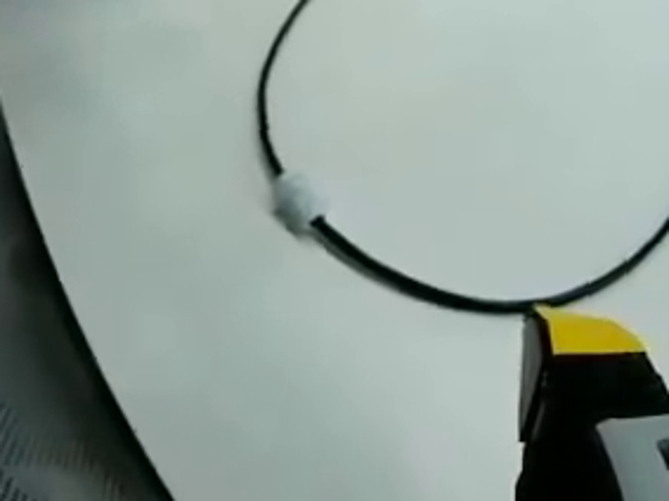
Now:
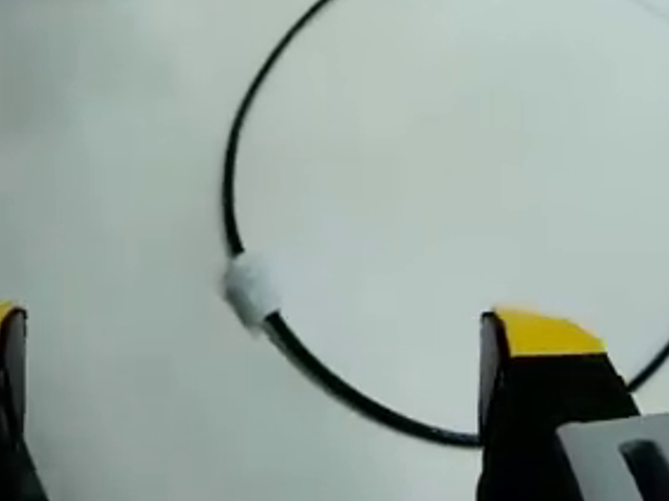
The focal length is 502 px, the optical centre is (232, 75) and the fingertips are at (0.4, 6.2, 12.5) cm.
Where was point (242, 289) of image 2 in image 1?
[288, 199]
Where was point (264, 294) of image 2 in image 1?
[310, 201]
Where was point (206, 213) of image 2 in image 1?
[244, 152]
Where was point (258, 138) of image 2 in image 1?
[283, 92]
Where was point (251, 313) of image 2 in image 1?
[298, 220]
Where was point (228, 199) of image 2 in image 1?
[264, 137]
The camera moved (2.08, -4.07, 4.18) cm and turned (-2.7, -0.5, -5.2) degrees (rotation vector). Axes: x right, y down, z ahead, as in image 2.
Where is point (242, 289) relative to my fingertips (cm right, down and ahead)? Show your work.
Match in image 1: (288, 199)
Lens distortion: too large to triangulate
Estimated depth ≈ 21.4 cm
Right of the camera ≈ 0.4 cm
Down from the camera ≈ 9.7 cm
Offset = (right, down, depth) - fingertips = (0.4, 9.7, 21.4) - (0.4, 6.2, 12.5) = (0.0, 3.5, 8.9) cm
Between the fingers? no
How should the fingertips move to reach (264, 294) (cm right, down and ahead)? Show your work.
Match in image 1: (310, 201)
Lens distortion: too large to triangulate
Estimated depth ≈ 20.7 cm
Right of the camera ≈ 1.4 cm
Down from the camera ≈ 9.7 cm
Offset = (right, down, depth) - fingertips = (1.4, 9.7, 20.7) - (0.4, 6.2, 12.5) = (1.0, 3.5, 8.2) cm
Between the fingers? no
